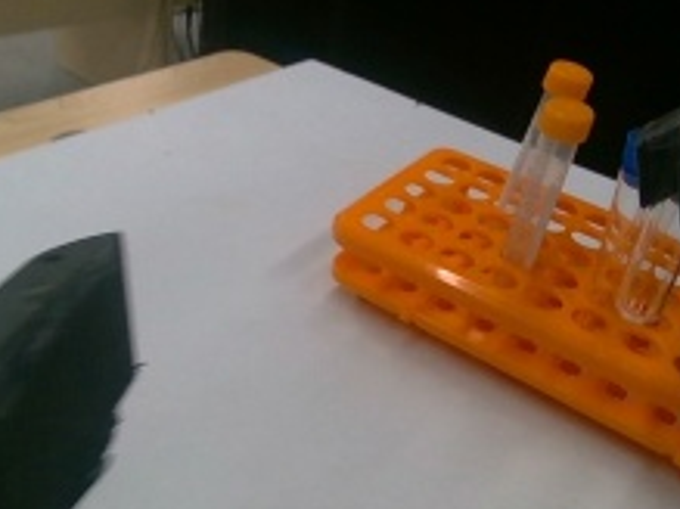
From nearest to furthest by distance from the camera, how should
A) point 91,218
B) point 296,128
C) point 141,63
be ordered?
point 91,218 → point 296,128 → point 141,63

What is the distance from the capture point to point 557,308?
0.310m

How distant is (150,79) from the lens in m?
0.626

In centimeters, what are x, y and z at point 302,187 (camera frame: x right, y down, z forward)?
(-2.5, -4.5, 45.7)

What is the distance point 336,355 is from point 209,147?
22.3cm

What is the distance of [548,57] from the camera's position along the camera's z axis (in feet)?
3.723

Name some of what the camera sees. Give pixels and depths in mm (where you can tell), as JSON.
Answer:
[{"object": "blue-capped tube", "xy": [625, 197]}, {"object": "orange rack", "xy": [492, 296], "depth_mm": 304}]

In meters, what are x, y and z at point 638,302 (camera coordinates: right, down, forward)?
(0.137, 0.022, 0.309)

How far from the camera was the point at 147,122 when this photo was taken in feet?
1.675

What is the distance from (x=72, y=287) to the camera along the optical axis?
78 mm

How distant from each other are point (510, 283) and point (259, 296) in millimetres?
130

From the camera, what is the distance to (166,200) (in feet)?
1.396

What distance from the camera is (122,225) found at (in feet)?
1.301

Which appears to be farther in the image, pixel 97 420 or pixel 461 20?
pixel 461 20

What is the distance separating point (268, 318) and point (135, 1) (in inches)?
67.18

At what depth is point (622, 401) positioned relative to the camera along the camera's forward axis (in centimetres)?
29.6

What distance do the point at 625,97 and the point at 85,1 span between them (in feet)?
4.363

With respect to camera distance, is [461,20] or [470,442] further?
[461,20]
